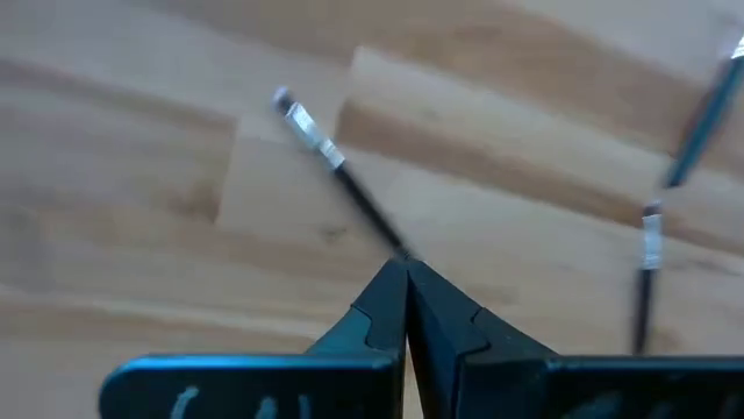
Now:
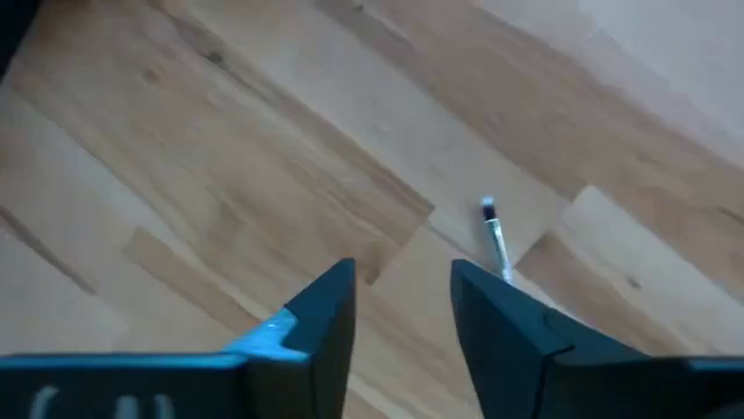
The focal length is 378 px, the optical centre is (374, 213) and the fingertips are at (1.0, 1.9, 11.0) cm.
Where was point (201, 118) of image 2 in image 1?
out of view
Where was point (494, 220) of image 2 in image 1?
[295, 105]
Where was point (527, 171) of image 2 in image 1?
[301, 52]
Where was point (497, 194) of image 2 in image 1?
[285, 82]
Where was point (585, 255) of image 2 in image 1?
[384, 106]
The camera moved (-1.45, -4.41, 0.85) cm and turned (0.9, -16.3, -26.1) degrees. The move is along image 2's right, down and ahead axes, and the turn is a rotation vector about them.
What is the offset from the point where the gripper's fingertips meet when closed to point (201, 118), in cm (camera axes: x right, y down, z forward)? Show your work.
Same point in image 1: out of view, so can't triangulate
Estimated depth ≈ 15.6 cm
Right of the camera = (x - centre x) × depth / focal length = (201 - 374) × 15.6 / 378 = -7.1 cm
Down from the camera = (y - centre y) × depth / focal length = (118 - 213) × 15.6 / 378 = -3.9 cm
Offset = (right, down, depth) - fingertips = (-7.1, -3.9, 15.6) - (1.0, 1.9, 11.0) = (-8.1, -5.8, 4.6) cm
Between the fingers? no
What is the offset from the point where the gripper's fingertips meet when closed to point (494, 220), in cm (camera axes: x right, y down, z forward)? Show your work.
Same point in image 1: (295, 105)
Lens distortion: small
Without the rotation = (295, 105) rotated by (-0.9, 16.3, 26.1) degrees = (454, 112)
Parallax in y = 112 - 220 = -108 px
Pixels from centre = 112 - 213 = -101 px
Depth = (focal length × move down - pixels from centre × move ahead) / parallax = (378 × (-4.41) - (-101) × 0.85) / (-108) = (-1666.98 - (-85.85)) / (-108) = -1581.13 / (-108) = 14.6 cm
Right of the camera = (x - centre x) × depth / focal length = (494 - 374) × 14.6 / 378 = 4.6 cm
Down from the camera = (y - centre y) × depth / focal length = (220 - 213) × 14.6 / 378 = 0.3 cm
Offset = (right, down, depth) - fingertips = (4.6, 0.3, 14.6) - (1.0, 1.9, 11.0) = (3.6, -1.6, 3.6) cm
Between the fingers? no
